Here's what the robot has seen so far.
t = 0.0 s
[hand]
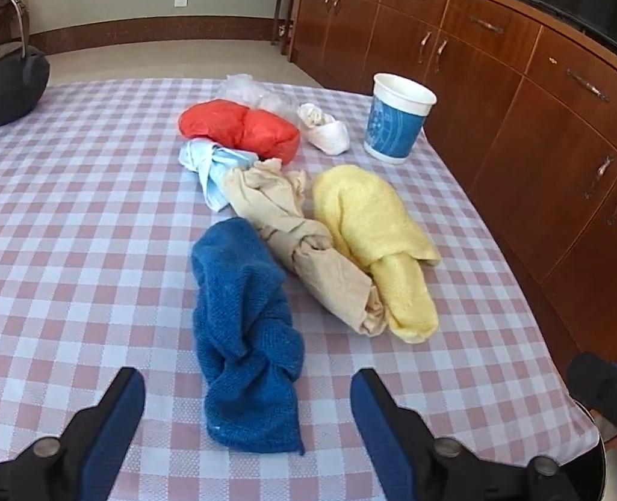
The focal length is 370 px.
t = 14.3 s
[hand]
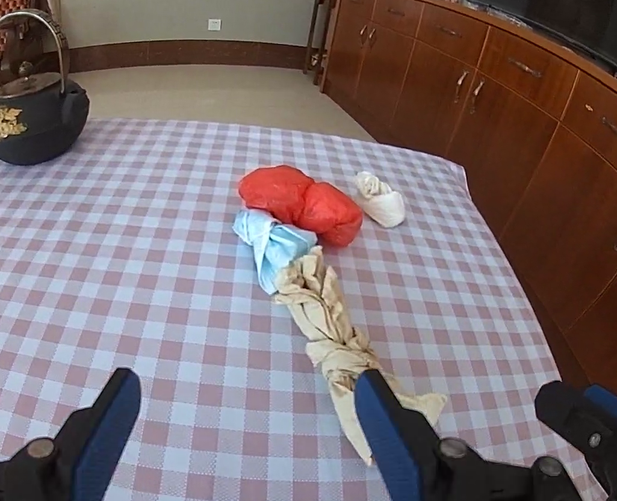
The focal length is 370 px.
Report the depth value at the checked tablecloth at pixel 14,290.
21.7 cm
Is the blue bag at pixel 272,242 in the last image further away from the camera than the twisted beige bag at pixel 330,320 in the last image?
yes
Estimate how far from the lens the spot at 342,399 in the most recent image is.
20.5 cm
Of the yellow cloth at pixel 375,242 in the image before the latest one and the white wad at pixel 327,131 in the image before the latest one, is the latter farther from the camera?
yes
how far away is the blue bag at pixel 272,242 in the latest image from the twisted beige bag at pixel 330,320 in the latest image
8.1 cm
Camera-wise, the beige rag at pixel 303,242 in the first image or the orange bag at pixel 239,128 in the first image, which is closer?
the beige rag
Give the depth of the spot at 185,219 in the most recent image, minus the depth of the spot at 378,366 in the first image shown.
10.7 cm
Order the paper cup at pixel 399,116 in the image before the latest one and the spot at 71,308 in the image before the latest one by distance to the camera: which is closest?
the spot at 71,308 in the image before the latest one
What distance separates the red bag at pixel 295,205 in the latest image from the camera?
29.2 cm
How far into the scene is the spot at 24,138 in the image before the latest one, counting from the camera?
31.2 cm
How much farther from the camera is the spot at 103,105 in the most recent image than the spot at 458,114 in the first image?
46.7 cm
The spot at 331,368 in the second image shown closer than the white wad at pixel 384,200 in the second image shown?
yes
